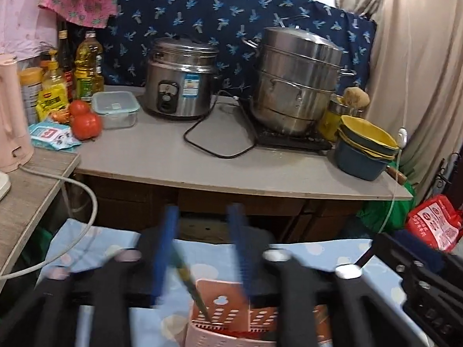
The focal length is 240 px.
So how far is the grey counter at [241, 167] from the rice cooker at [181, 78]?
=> 12.9 inches
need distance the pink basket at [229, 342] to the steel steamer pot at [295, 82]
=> 25.4 inches
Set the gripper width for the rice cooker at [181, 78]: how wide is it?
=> 8.8 inches
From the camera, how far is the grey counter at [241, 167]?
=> 24.5 inches
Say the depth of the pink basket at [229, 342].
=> 6.8 inches
